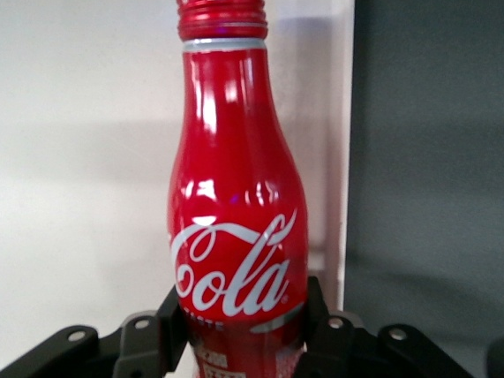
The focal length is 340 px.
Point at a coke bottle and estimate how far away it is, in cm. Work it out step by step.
Position in the image: (235, 220)
Edge pixels: (171, 177), (299, 177)
Size in the image = 299 - 171 = 128 px
Physical size ≈ 3.9 cm
Depth = focal length × physical size / size in the image = 340 × 3.9 / 128 = 10.4 cm
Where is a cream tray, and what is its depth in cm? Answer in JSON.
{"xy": [76, 140], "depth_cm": 18.7}
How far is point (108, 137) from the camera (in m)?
0.18
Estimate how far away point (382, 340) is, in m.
0.10
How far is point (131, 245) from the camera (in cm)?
19.2
